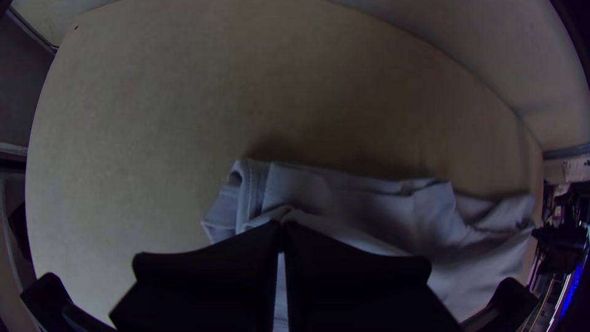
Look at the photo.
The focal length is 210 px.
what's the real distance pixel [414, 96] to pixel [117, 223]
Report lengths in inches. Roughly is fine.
12 inches

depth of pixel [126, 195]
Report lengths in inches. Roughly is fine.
5 inches

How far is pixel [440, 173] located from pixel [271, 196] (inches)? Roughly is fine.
7 inches

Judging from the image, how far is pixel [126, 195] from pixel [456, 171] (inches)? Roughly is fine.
13 inches

